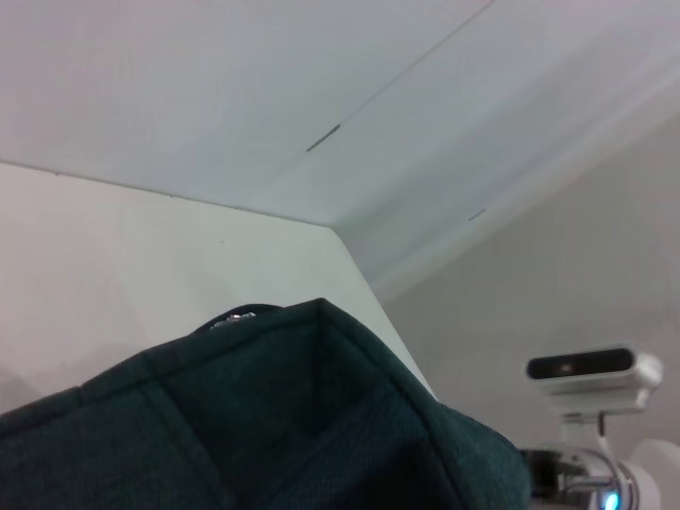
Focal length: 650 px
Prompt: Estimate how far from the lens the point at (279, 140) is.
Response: 0.589 m.

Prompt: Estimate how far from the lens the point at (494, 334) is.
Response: 1.475 m.

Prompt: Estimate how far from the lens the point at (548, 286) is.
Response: 1.437 m.

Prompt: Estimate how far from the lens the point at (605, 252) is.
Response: 1.401 m.

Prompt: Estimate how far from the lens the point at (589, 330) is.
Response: 1.424 m.

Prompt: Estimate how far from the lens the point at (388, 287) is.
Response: 1.415 m.

